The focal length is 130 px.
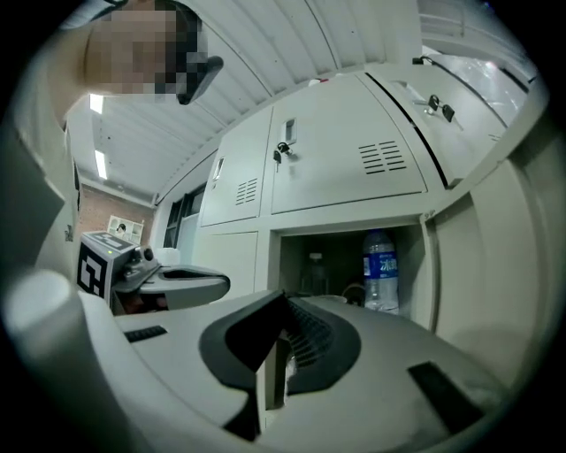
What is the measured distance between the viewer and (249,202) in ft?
0.97

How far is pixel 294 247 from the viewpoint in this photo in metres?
0.38

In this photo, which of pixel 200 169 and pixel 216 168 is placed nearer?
pixel 216 168

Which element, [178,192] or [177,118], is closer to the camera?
[177,118]

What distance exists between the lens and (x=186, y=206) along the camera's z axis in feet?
8.37

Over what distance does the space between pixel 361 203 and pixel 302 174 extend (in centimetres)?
11.7

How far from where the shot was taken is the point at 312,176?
22.8 centimetres

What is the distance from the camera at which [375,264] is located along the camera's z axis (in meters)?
0.21

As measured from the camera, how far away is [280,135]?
30.3 centimetres

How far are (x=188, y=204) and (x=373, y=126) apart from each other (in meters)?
3.29

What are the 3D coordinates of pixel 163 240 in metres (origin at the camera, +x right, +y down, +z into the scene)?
(-3.070, 0.386, 2.710)

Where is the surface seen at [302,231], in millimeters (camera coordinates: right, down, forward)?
(33, 11, 230)

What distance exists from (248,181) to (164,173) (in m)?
3.27

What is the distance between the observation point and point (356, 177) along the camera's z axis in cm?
18.7

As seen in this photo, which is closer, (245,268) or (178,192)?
(245,268)

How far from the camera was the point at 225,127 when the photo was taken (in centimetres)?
142.9

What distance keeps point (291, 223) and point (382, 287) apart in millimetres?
201
